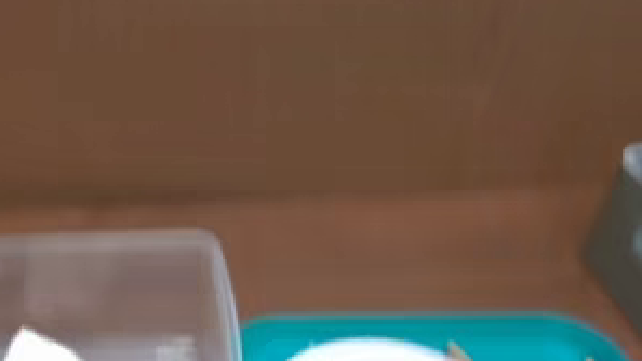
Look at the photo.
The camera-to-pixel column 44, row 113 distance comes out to 63.9 cm.
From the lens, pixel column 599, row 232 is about 67.3 cm away.
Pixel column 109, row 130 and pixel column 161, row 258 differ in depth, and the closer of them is pixel column 161, row 258.
